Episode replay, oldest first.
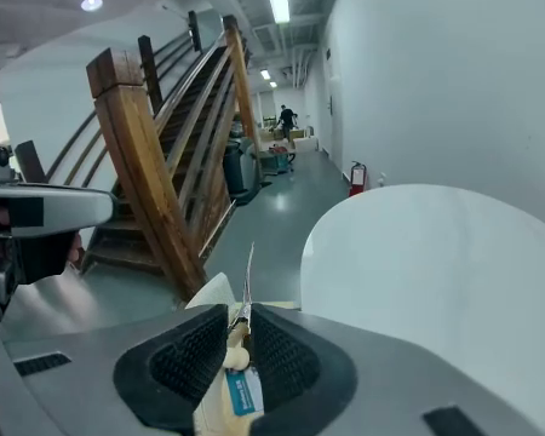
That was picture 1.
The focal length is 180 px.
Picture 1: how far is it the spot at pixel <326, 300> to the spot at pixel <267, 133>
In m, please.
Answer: I get 4.76 m.
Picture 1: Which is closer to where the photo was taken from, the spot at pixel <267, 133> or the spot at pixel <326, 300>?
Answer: It looks like the spot at pixel <326, 300> is nearer.
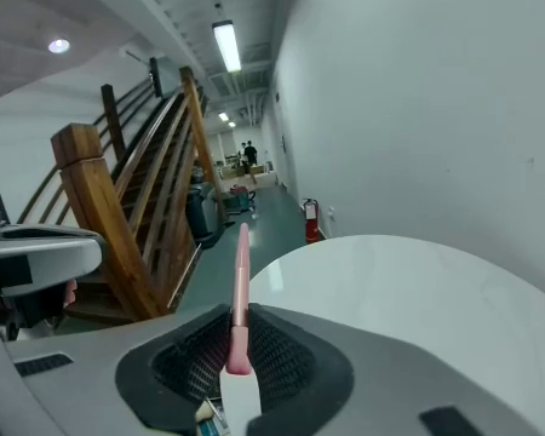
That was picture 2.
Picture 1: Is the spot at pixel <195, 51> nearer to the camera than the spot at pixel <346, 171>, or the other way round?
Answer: The spot at pixel <346, 171> is in front.
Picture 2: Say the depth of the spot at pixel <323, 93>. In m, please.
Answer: About 1.16 m.
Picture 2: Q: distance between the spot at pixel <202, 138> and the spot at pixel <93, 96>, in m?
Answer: It comes to 1.94 m.
